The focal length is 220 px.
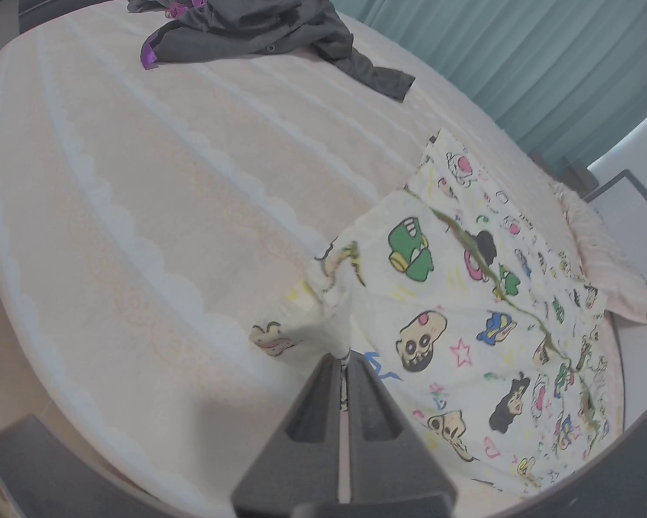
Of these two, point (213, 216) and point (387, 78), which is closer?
point (213, 216)

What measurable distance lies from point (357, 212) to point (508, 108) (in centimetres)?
158.9

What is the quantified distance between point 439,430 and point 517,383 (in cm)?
10.8

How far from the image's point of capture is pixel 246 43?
208mm

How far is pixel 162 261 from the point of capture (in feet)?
0.342

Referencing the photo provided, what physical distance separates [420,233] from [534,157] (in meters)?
1.710

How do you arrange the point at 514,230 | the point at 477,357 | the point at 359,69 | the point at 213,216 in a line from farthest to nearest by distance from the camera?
the point at 359,69, the point at 514,230, the point at 477,357, the point at 213,216

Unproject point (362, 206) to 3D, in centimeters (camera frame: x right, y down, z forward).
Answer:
(3.1, -4.2, 17.3)

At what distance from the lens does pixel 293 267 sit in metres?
0.131

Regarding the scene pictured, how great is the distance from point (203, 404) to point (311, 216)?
12.4 centimetres

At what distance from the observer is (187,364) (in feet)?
0.299

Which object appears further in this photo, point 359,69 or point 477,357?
point 359,69

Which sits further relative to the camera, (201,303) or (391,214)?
(391,214)

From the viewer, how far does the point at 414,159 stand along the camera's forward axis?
0.779 ft

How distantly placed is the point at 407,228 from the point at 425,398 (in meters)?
0.117

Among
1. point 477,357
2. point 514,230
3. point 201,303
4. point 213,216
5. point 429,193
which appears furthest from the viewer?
point 514,230

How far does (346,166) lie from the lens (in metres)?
0.188

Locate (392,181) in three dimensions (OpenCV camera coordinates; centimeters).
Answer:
(6.7, -7.5, 20.3)

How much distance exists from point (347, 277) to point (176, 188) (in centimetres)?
12.0

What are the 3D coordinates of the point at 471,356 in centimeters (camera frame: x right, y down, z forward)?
(11.2, 7.7, 14.4)

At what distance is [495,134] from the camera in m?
0.616

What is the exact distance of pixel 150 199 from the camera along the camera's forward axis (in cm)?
11.4

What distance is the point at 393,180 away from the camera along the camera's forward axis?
20.3 centimetres
